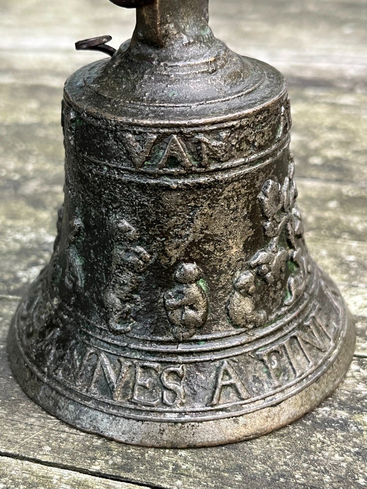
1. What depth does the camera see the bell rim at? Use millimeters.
210 millimetres.
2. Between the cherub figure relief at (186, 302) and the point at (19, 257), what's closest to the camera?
The cherub figure relief at (186, 302).
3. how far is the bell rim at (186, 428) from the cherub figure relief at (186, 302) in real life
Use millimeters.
28 millimetres.
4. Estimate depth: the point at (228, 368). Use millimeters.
214 millimetres.
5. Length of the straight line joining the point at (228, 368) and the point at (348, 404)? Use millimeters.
31 millimetres.
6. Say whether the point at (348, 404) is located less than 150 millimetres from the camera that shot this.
Nope.
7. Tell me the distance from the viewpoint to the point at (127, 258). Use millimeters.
210 millimetres.
